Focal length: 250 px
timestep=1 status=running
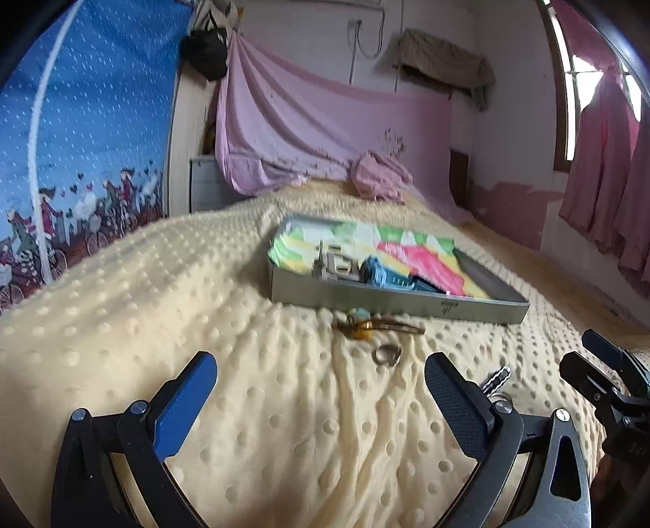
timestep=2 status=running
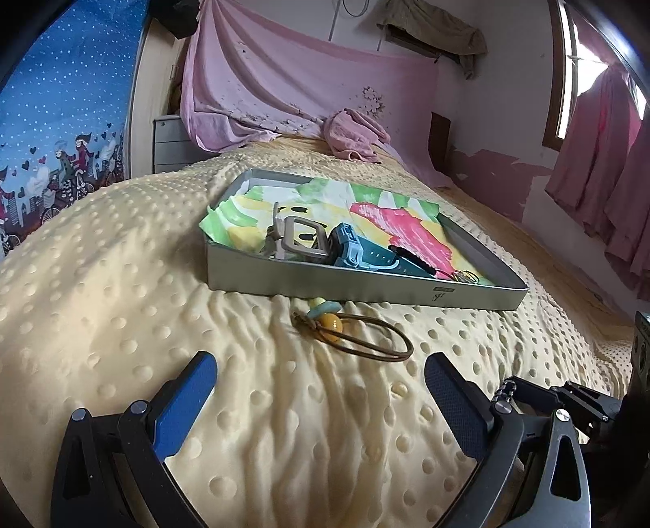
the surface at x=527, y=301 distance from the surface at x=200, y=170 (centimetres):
61.7
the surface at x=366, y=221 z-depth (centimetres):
34.7
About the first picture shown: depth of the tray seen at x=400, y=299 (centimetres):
23.1
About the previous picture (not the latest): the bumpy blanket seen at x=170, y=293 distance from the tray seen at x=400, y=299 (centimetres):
20.2
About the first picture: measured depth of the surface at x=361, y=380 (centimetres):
15.8
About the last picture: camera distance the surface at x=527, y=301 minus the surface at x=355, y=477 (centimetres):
19.5
